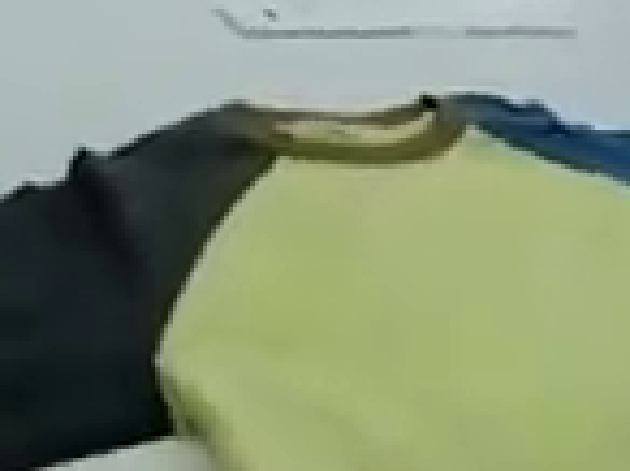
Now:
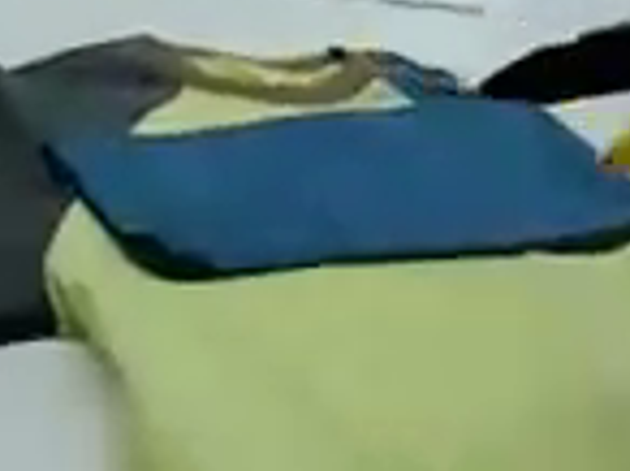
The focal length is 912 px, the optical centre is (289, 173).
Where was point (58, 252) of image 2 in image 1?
[168, 348]
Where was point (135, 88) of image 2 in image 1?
[230, 162]
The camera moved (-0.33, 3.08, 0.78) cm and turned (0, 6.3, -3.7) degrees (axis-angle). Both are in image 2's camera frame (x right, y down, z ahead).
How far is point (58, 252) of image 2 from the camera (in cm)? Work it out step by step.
Match in image 1: (168, 348)
Lens distortion: small
Without the rotation = (168, 348) rotated by (0, -6.3, 3.7) degrees = (53, 340)
Disparity in y = 340 - 252 = 88 px
Pixels from centre = 340 - 173 = 167 px
Depth = (focal length * move down - pixels from centre * move ahead) / disparity = (912 * 3.08 - 167 * 0.78) / 88 = (2808.96 - 130.26) / 88 = 2678.7 / 88 = 30.4 cm
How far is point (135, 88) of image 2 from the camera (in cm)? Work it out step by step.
Match in image 1: (230, 162)
Lens distortion: small
Without the rotation = (230, 162) rotated by (0, -6.3, 3.7) degrees = (129, 155)
Disparity in y = 155 - 88 = 67 px
Pixels from centre = 155 - 173 = -18 px
Depth = (focal length * move down - pixels from centre * move ahead) / disparity = (912 * 3.08 - (-18) * 0.78) / 67 = (2808.96 - (-14.04)) / 67 = 2823 / 67 = 42.1 cm
